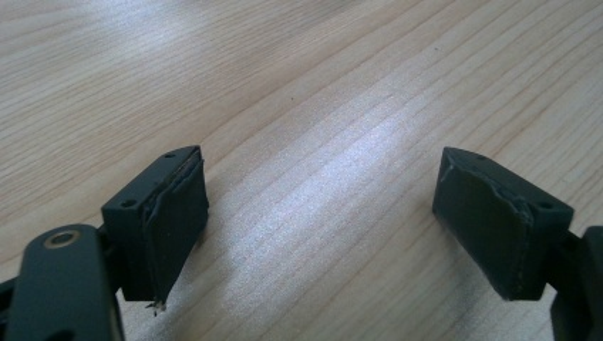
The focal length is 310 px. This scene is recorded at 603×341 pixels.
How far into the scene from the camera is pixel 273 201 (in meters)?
0.11

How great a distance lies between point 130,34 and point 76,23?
0.03m

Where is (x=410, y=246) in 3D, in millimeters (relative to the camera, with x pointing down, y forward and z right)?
(25, 101, 36)

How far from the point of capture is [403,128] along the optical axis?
120 mm

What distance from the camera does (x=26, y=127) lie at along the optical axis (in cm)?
11.6

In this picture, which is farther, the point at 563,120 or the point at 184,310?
the point at 563,120

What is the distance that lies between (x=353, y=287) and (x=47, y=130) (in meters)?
0.12

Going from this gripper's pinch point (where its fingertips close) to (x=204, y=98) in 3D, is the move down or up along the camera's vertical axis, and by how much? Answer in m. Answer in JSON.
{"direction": "up", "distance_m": 0.024}

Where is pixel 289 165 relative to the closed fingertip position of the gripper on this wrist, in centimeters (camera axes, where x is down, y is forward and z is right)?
(0.3, 0.4, -0.9)

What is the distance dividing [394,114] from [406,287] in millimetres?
65

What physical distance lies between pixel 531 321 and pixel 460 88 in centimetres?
8.8

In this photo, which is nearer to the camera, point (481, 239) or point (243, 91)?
point (481, 239)

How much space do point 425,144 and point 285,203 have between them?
5.8cm

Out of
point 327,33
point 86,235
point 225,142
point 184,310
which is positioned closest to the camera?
point 86,235

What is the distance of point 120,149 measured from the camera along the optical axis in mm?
113

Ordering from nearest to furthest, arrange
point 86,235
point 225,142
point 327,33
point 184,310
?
point 86,235, point 184,310, point 225,142, point 327,33

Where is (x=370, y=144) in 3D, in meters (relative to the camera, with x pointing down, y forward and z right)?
(-0.010, 0.117, 0.026)

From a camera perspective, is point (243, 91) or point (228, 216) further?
point (243, 91)

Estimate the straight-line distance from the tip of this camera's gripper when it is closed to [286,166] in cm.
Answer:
1.1

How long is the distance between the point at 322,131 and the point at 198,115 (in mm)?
48

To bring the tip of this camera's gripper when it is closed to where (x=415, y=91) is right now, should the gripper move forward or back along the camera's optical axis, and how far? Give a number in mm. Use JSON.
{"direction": "forward", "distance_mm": 20}

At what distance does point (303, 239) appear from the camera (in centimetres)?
10.1

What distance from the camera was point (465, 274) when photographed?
97 millimetres

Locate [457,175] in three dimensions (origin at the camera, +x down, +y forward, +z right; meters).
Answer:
(0.001, 0.076, 0.038)

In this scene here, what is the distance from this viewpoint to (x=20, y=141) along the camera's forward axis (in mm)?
113

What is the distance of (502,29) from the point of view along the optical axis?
0.14m

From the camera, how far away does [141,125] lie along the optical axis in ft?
0.39
